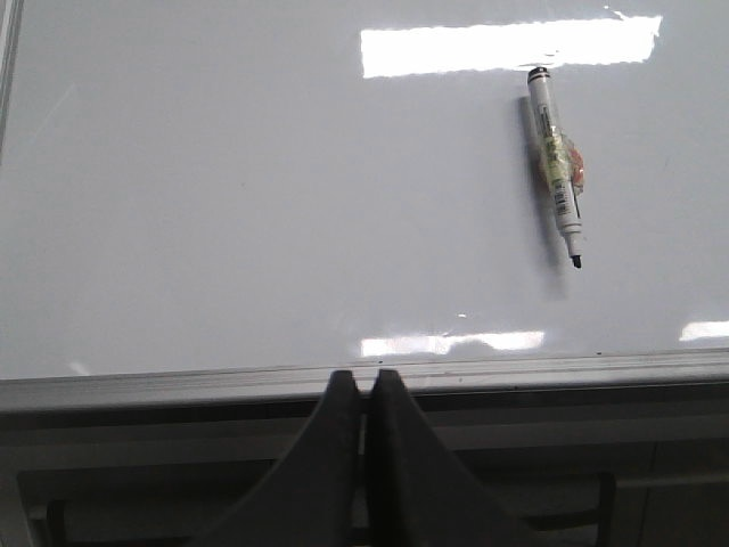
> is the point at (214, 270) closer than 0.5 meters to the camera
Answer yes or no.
Yes.
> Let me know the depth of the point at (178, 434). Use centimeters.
34 centimeters.
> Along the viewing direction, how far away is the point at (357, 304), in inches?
14 inches.
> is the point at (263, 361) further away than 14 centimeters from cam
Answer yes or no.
Yes.
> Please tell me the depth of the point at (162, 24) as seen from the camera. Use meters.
0.39 meters.
